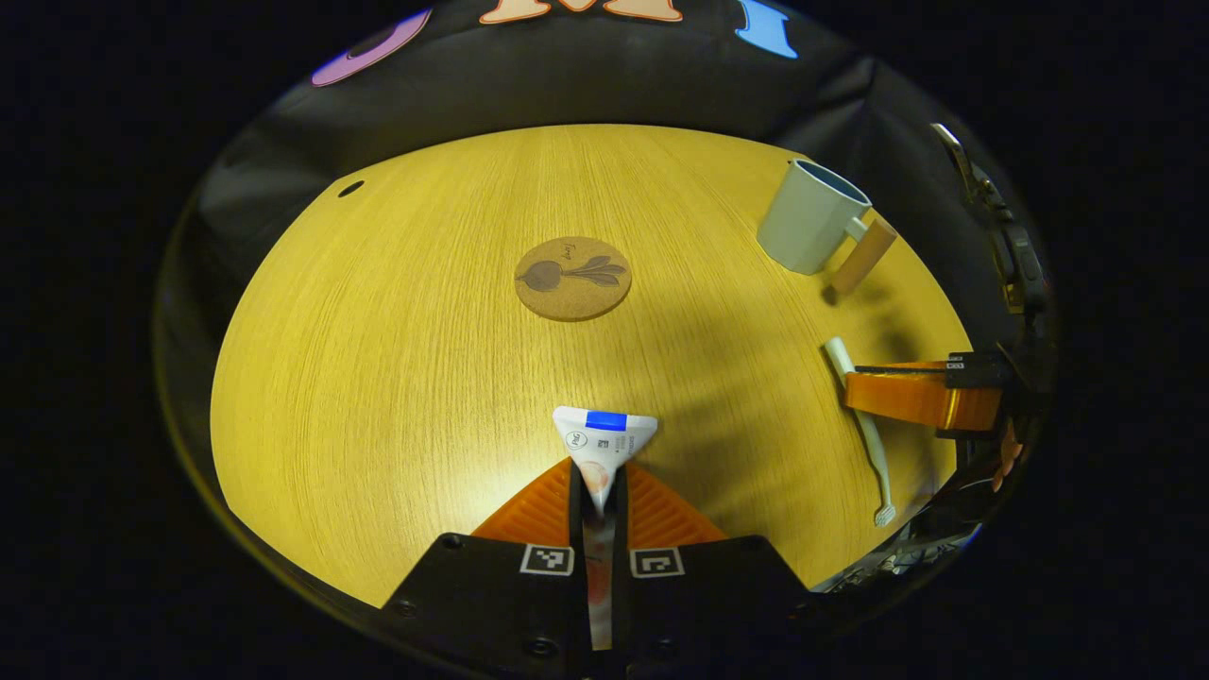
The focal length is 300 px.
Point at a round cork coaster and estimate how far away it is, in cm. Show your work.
Pixel: (572, 272)
Opposite edges: (515, 279), (631, 279)
Apparent size = 631 − 515 = 116 px
True size ≈ 8.3 cm
Distance = focal length × true size ÷ apparent size = 300 × 8.3 ÷ 116 = 21.5 cm
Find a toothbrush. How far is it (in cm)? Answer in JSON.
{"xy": [837, 350], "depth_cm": 17.2}
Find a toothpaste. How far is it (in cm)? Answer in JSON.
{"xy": [602, 435], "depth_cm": 13.3}
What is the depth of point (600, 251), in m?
0.221
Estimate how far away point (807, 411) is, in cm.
16.5
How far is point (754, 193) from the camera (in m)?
0.324
